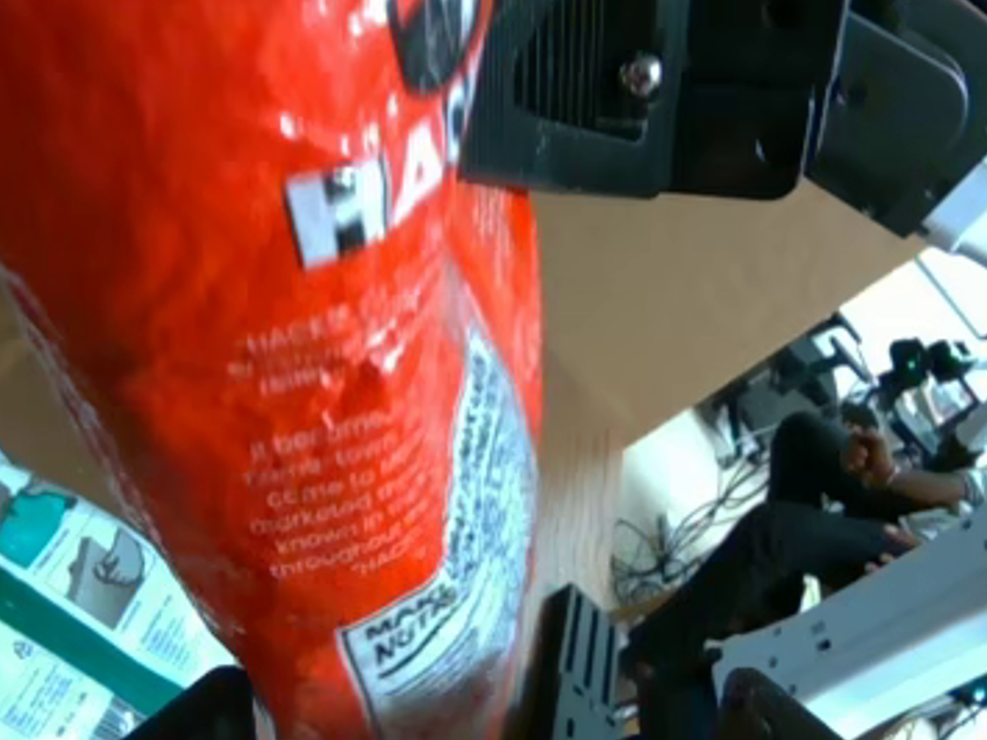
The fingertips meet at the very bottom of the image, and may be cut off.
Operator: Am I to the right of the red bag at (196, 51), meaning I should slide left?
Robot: yes
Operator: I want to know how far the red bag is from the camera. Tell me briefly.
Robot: It's roughly 5.4 centimetres from the lens.
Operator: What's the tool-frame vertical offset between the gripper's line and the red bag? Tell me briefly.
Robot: Go 6.7 centimetres up.
